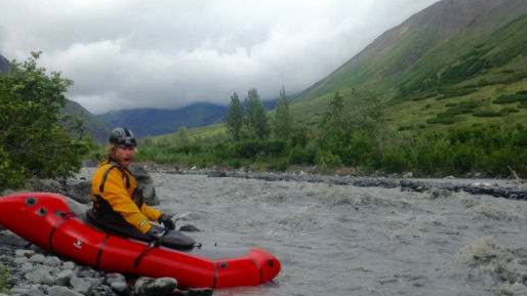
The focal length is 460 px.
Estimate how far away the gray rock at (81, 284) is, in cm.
639.5
